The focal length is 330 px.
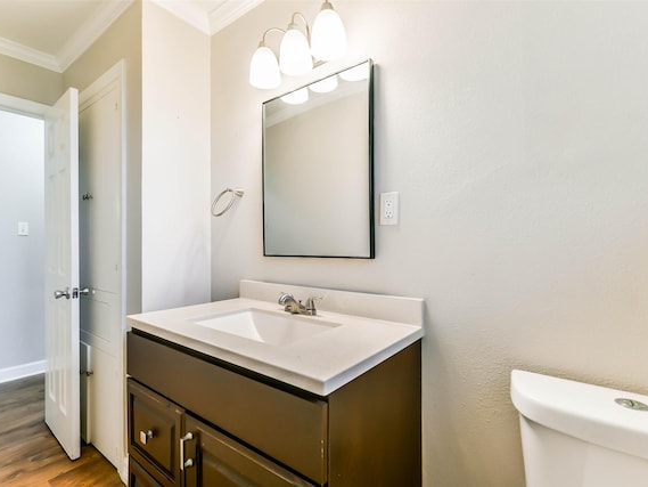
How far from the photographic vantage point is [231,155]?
5.08 ft

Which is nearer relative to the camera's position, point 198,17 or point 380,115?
point 380,115

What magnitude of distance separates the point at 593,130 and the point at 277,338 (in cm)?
107

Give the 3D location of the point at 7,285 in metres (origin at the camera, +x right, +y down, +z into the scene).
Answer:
(-2.52, 0.34, 2.49)

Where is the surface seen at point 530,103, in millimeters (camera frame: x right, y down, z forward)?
(523, -357, 850)

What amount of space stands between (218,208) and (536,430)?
4.81 feet

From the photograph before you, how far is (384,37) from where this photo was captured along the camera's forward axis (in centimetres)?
109

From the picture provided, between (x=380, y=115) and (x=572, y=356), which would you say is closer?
(x=572, y=356)

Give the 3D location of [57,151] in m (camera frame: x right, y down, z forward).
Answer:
(-1.47, -0.51, 1.74)

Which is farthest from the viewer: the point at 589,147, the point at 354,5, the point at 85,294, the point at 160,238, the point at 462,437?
the point at 85,294

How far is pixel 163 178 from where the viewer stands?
145cm

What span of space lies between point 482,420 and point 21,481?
1975 millimetres

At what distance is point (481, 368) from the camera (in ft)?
3.00

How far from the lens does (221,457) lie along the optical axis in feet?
2.49

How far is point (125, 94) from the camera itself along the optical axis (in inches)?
57.7

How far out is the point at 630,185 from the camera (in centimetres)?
74

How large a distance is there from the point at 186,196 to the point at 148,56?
0.62 m

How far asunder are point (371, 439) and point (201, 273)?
1.16 meters

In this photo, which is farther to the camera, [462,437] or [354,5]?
[354,5]

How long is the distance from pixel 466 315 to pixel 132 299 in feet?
4.38

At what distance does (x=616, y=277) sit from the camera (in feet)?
2.48

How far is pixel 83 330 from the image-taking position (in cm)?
178

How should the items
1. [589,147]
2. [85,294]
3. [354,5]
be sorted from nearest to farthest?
[589,147], [354,5], [85,294]
